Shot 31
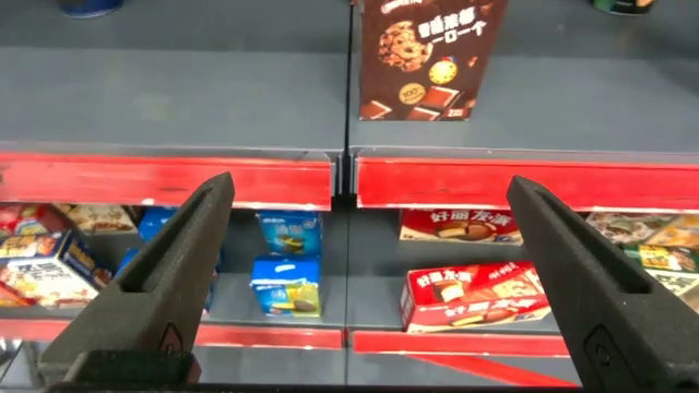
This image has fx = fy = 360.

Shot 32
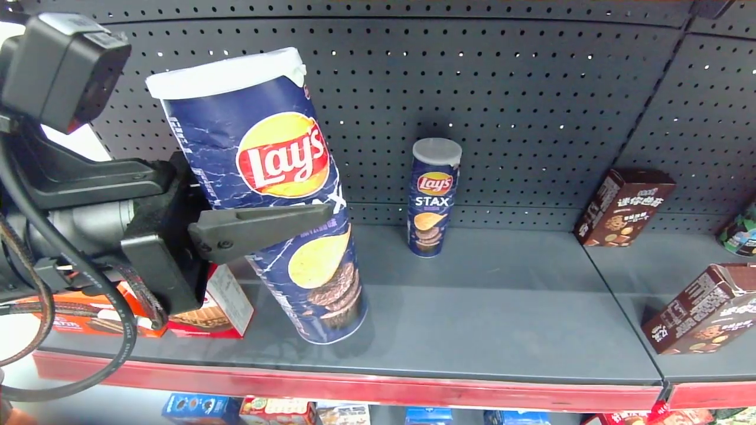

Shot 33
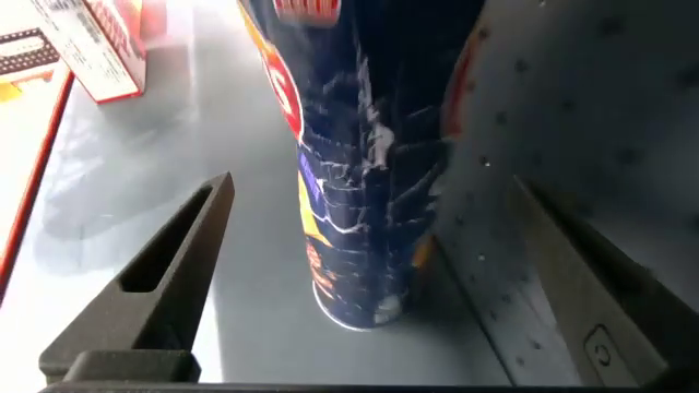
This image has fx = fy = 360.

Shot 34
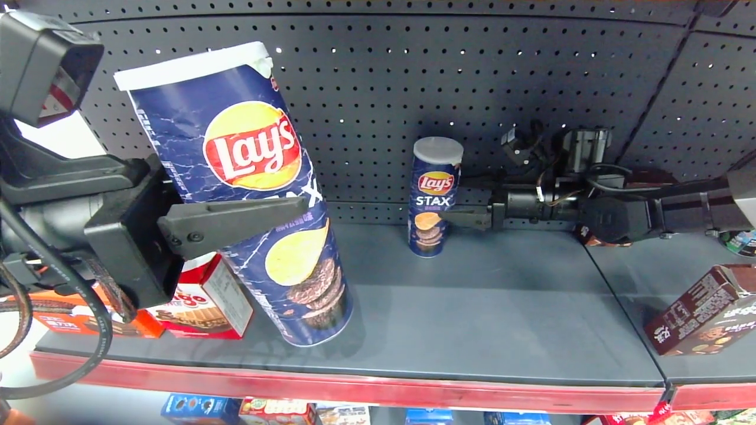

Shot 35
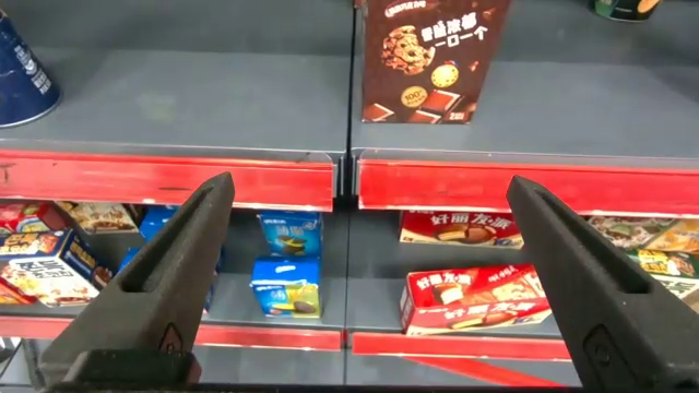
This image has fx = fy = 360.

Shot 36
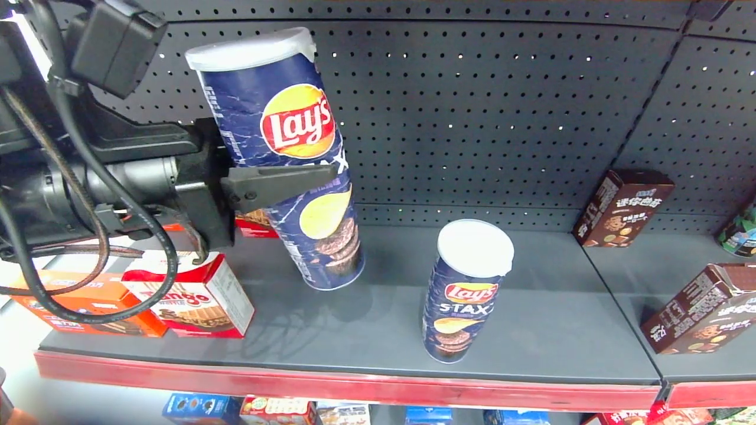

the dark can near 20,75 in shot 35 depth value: 280 millimeters
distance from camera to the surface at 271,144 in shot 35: 288 millimeters
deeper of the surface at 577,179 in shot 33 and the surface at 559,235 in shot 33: The surface at 577,179 in shot 33
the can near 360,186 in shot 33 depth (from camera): 110 millimeters
